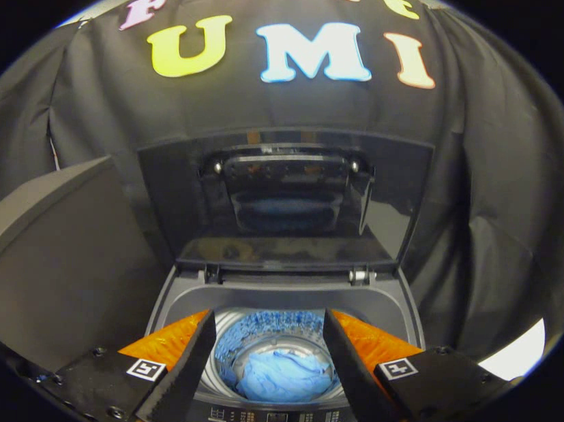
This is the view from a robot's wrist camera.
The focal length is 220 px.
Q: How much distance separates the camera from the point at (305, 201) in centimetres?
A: 24.9 cm
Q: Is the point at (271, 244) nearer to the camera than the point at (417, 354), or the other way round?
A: the point at (417, 354)
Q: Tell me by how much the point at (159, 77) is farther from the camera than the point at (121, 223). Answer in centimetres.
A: 29.7 cm
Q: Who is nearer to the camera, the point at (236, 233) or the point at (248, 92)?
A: the point at (236, 233)
